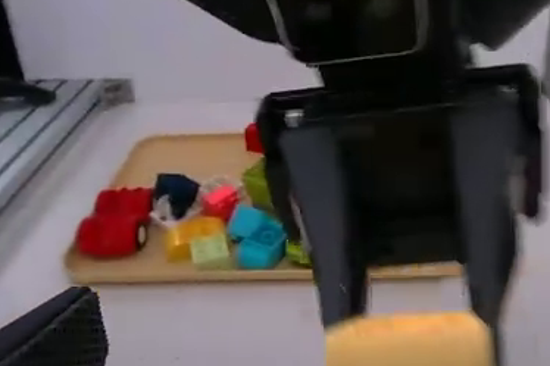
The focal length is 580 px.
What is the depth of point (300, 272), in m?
0.523
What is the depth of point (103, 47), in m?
0.859
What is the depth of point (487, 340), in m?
0.115
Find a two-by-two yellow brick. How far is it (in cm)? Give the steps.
Position in the image: (194, 238)
Opposite edges: (165, 242), (227, 242)
Span in pixels = 227 − 165 = 62 px
Real span ≈ 5.9 cm
Distance = focal length × real span ÷ span in pixels = 580 × 5.9 ÷ 62 = 55.2 cm
